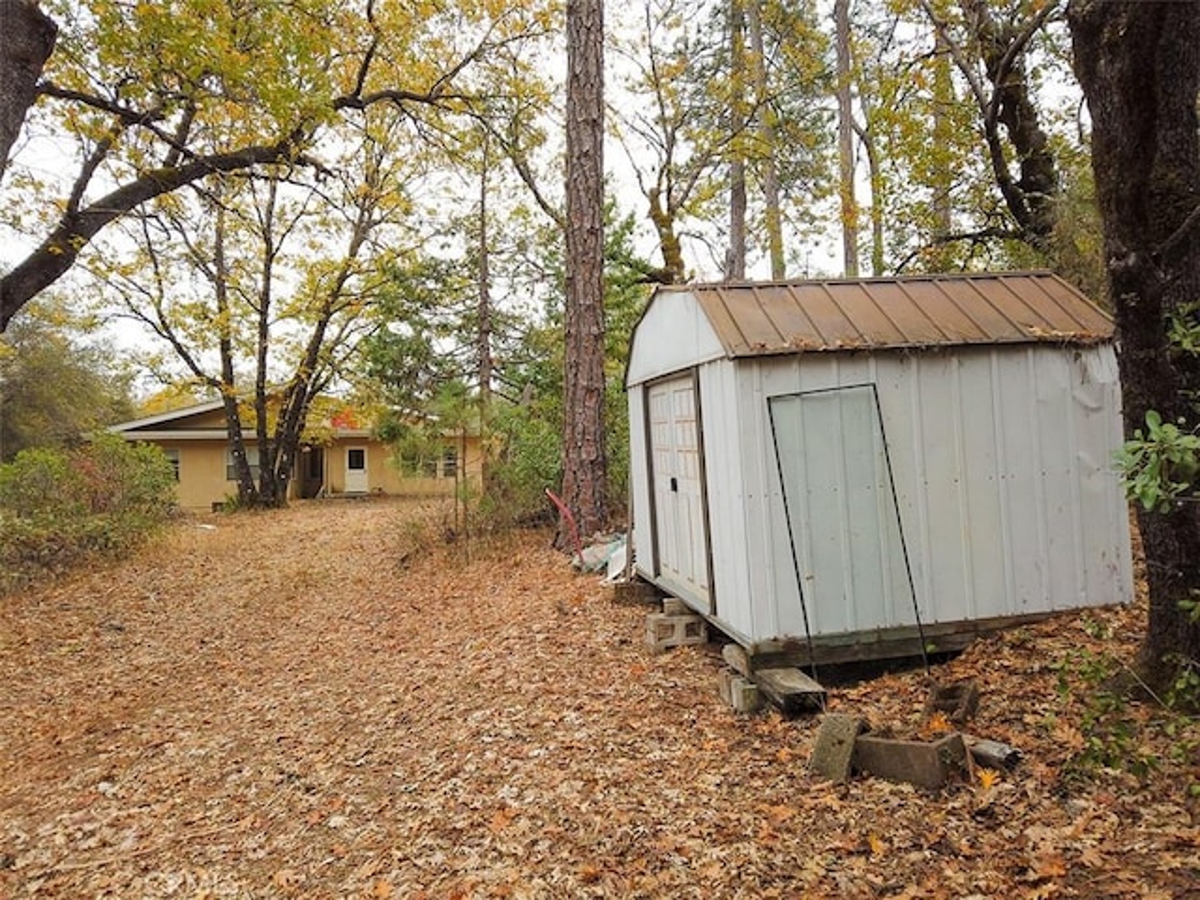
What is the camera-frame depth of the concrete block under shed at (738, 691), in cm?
430.1
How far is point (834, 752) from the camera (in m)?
3.467
